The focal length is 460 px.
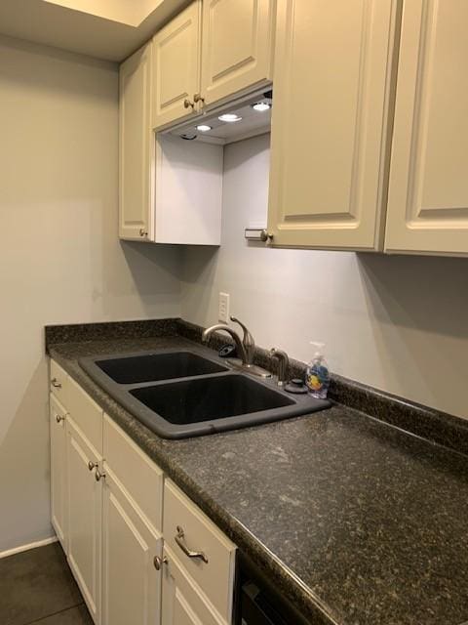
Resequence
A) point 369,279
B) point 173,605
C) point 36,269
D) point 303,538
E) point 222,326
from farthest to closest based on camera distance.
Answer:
1. point 36,269
2. point 222,326
3. point 369,279
4. point 173,605
5. point 303,538

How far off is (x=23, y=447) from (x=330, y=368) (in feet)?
5.11

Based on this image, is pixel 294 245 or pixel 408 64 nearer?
pixel 408 64

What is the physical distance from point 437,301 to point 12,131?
73.9 inches

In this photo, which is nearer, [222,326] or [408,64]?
[408,64]

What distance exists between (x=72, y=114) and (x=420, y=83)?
1.76 meters

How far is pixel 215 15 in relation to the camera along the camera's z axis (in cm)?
142

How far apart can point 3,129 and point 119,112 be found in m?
0.53

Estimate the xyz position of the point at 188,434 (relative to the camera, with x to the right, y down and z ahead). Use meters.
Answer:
(-0.12, 0.31, 1.18)

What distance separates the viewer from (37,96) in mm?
2049

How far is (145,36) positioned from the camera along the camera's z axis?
1.88 meters

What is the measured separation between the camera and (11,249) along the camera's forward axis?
207cm

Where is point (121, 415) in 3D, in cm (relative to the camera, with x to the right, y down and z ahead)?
(-33, 30, 133)

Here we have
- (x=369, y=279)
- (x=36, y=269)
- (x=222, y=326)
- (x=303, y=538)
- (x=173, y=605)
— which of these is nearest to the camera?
(x=303, y=538)

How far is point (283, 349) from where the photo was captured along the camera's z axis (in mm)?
1780

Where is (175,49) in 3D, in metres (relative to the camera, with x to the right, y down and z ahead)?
(-0.21, -0.95, 1.66)

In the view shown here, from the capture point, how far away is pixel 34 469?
7.36 feet

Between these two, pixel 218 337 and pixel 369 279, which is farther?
pixel 218 337

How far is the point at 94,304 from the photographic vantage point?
2.31 m

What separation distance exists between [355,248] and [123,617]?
4.21 ft

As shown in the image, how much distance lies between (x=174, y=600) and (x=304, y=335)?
3.05ft

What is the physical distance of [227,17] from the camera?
136cm

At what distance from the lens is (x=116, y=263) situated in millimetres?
2342
